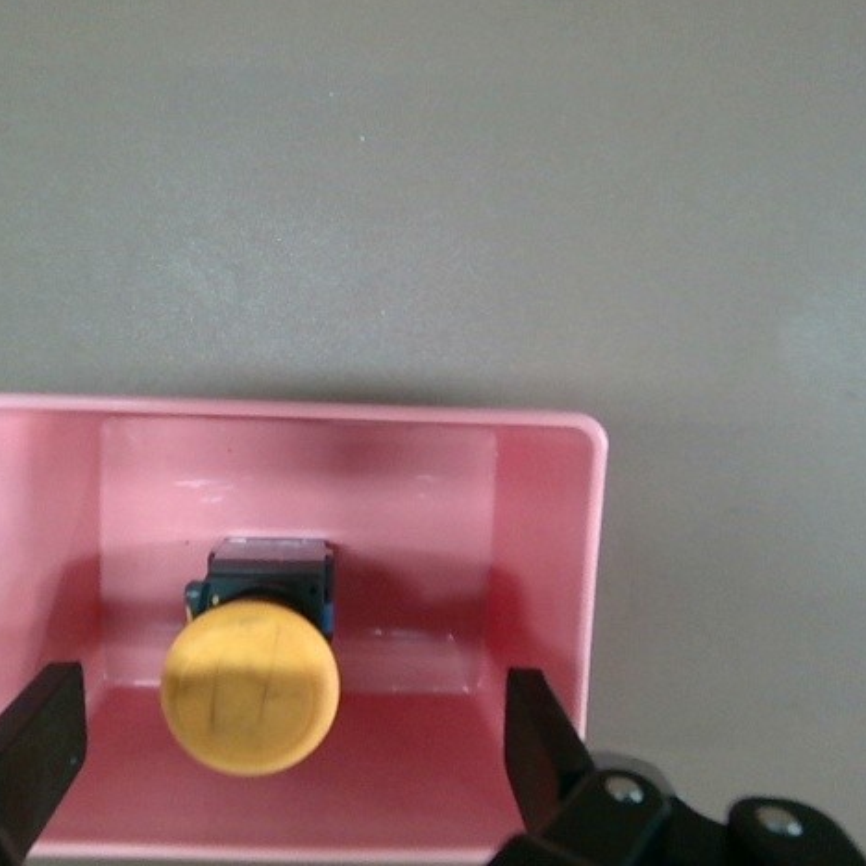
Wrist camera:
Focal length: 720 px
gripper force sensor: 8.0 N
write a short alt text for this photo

a yellow push button with a black base sits in a pink bin between a robot gripper's black fingers.

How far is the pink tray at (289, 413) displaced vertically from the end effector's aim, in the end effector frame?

Moving 6.2cm up aligns it.

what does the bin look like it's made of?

it seems to be made of smooth, shiny plastic.

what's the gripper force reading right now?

8.0 N

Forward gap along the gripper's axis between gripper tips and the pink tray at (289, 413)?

About 0.7cm.

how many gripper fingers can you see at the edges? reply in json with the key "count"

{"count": 2}

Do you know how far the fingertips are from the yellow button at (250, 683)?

I'd put it at 1.6cm.

